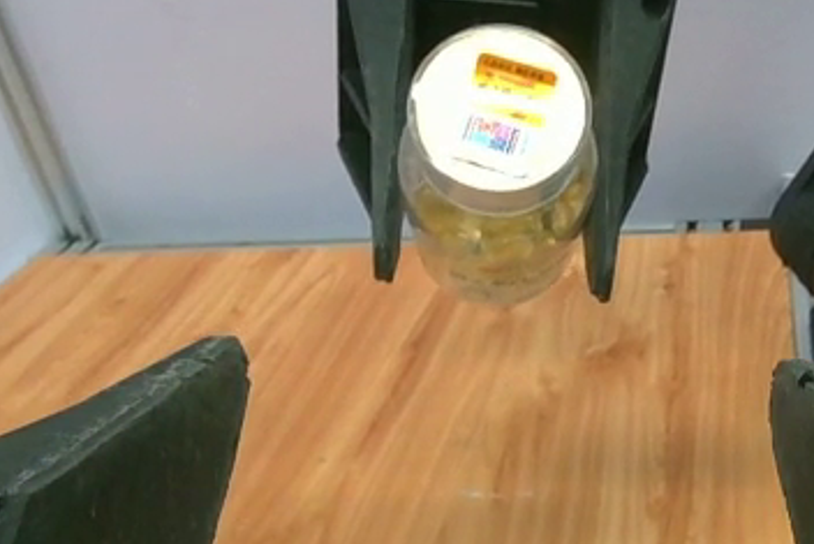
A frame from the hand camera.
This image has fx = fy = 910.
The gap between the jaw tips and the vial @ (498,156) is about 57 millimetres.
